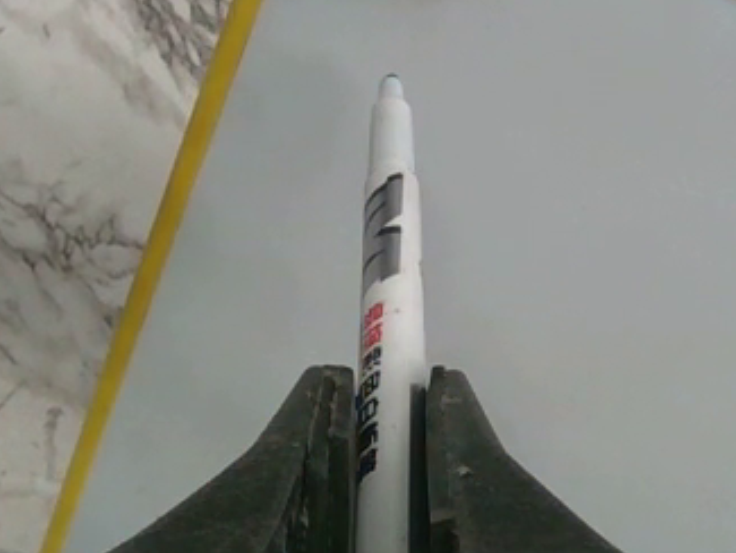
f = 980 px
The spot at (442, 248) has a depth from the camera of 26 cm.
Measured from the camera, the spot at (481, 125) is 24 cm away.
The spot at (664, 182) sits 25 cm from the camera.
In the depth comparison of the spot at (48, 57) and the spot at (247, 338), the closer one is the spot at (247, 338).
